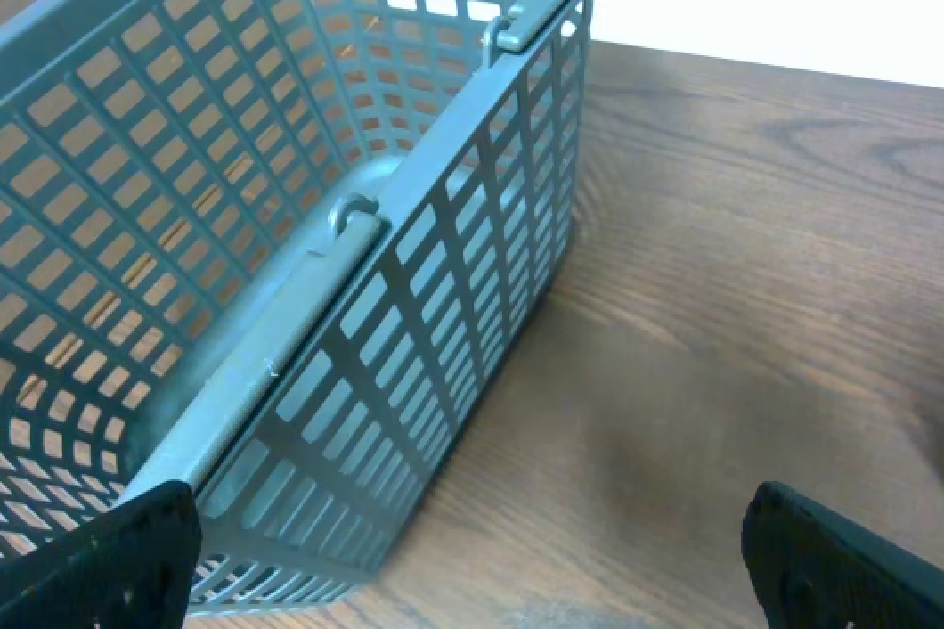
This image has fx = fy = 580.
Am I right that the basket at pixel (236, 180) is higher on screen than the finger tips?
yes

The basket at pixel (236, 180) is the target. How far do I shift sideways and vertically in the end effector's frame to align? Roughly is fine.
left: 18 centimetres; down: 4 centimetres

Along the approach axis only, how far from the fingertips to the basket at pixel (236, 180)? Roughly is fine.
38 centimetres

